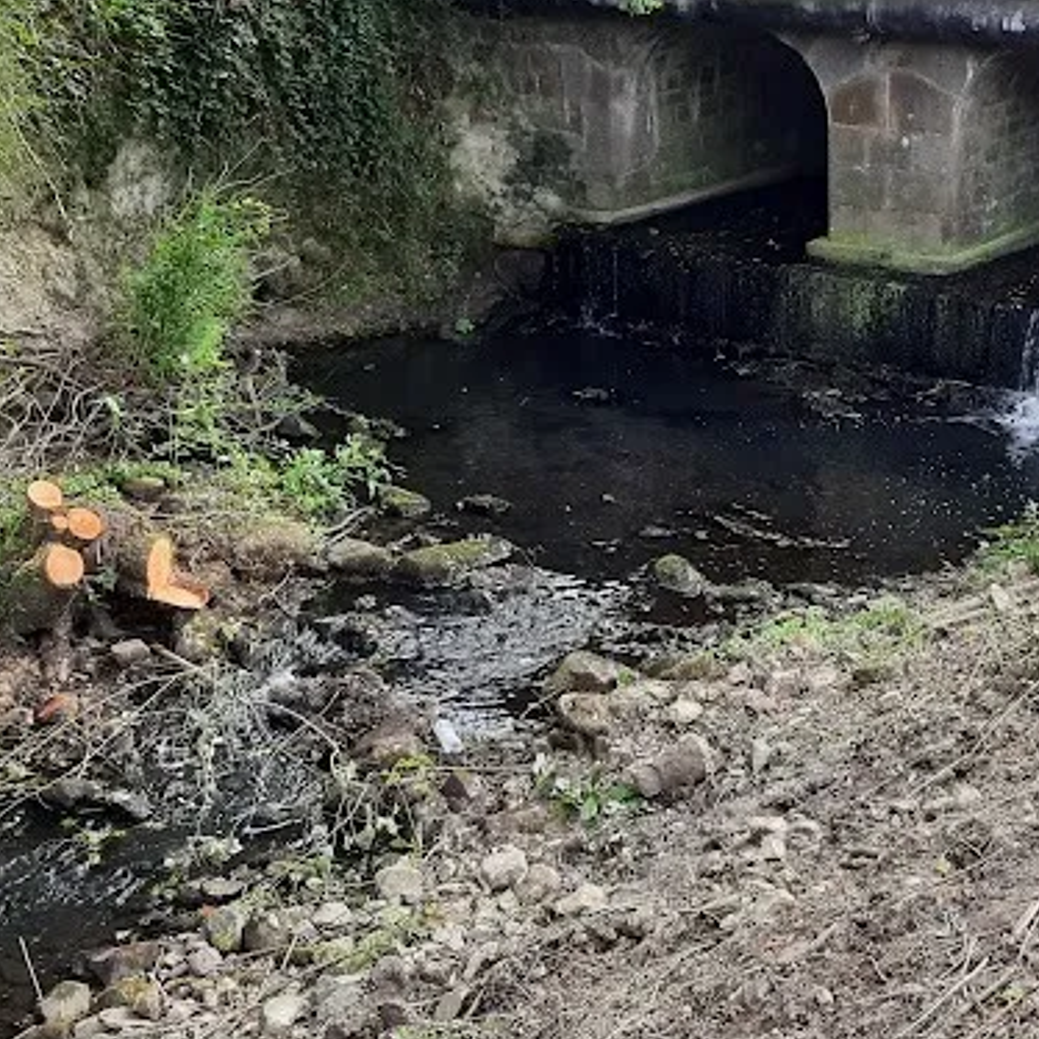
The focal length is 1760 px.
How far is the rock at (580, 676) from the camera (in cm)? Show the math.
Endpoints: (548, 676), (625, 673)
Real size ~ 33.5 cm
Size in the image = sqrt((625 - 548)**2 + (676 - 673)**2) = 77 px
Distance = focal length * real size / size in the image = 1760 * 33.5 / 77 = 765.7 cm
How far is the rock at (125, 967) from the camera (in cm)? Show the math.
Endpoints: (88, 972), (165, 947)
Real size ~ 26.2 cm
Size in the image = sqrt((165 - 88)**2 + (972 - 947)**2) = 81 px
Distance = focal length * real size / size in the image = 1760 * 26.2 / 81 = 569.3 cm
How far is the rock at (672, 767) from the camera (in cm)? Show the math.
Endpoints: (635, 792), (712, 747)
Real size ~ 31.3 cm
Size in the image = sqrt((712 - 635)**2 + (792 - 747)**2) = 89 px
Distance = focal length * real size / size in the image = 1760 * 31.3 / 89 = 619.0 cm
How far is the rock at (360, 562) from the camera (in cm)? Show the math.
Endpoints: (325, 555), (396, 565)
Real size ~ 37.3 cm
Size in the image = sqrt((396 - 325)**2 + (565 - 555)**2) = 72 px
Distance = focal length * real size / size in the image = 1760 * 37.3 / 72 = 911.8 cm
